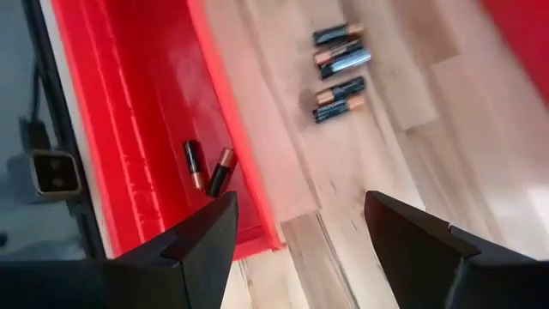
Q: Guess how far the copper-and-black battery at x=353, y=86 is from the lens. (in inches)
A: 10 inches
Q: Question for the scene: gripper goes 4.4 inches ahead in its facing direction — is the red tray at x=151, y=81 still beyond it? Reply YES or NO.
A: YES
Q: To center the gripper's aim on the copper-and-black battery at x=353, y=86, which vertical direction in the camera picture?
A: up
Q: Up or down, going by the wrist camera, to point the end effector at the red tray at x=151, y=81?
A: up
